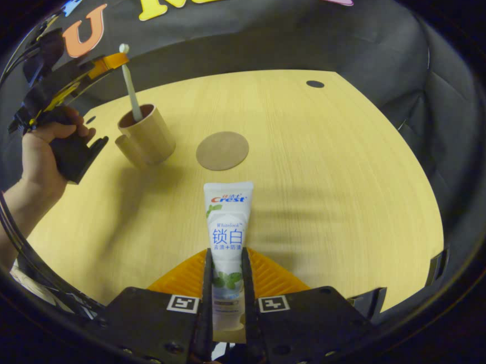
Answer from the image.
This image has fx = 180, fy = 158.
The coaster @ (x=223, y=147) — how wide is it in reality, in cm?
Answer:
9.7 cm
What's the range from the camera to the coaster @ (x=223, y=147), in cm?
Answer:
33.4 cm
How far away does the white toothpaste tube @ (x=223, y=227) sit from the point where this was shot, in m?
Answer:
0.148 m
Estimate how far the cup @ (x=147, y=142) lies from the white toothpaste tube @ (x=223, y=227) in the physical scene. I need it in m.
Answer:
0.234 m
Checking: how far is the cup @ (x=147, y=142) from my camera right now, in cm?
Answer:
29.3 cm
